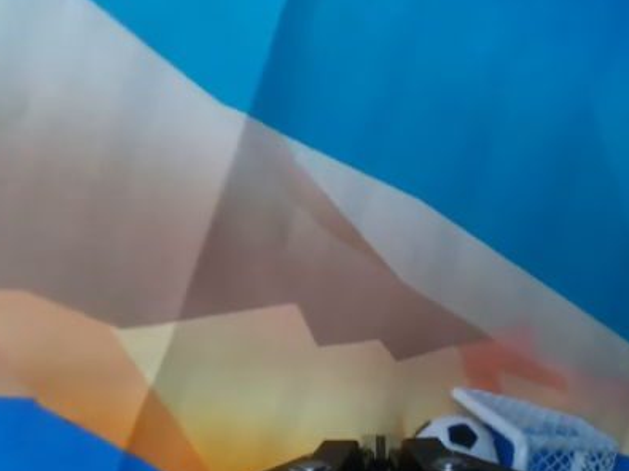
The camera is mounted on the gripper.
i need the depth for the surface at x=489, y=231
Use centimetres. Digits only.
26.9

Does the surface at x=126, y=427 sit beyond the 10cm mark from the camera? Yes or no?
Yes

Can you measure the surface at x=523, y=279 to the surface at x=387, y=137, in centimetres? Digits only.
7.7

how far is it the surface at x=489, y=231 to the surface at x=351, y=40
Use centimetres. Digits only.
8.7

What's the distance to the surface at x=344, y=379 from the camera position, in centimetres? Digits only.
25.9

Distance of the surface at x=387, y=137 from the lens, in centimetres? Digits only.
25.9

